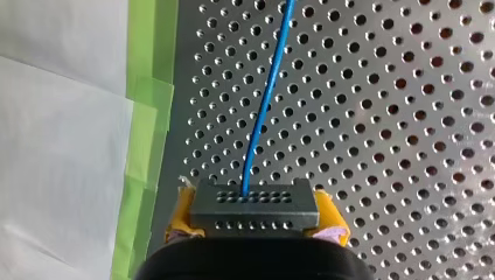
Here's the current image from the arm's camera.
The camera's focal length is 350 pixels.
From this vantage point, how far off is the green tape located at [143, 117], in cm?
The z-distance from the camera to the green tape located at [143, 117] is 35 cm.
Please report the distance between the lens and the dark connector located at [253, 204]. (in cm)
From the lens, the dark connector located at [253, 204] is about 11 cm away.
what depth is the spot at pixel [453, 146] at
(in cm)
Judging by eye, the spot at pixel [453, 146] is 27 cm from the camera.
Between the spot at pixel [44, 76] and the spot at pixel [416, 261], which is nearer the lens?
Between the spot at pixel [416, 261] and the spot at pixel [44, 76], the one that comes first in depth is the spot at pixel [416, 261].
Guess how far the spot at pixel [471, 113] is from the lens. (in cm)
Seen from the camera, the spot at pixel [471, 113] lies at a depth of 26 cm.
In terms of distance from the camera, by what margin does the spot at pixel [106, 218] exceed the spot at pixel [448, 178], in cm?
Along the optical axis, the spot at pixel [106, 218] lies beyond the spot at pixel [448, 178] by 13 cm.
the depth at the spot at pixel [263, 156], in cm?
The camera is separated from the spot at pixel [263, 156] by 32 cm.
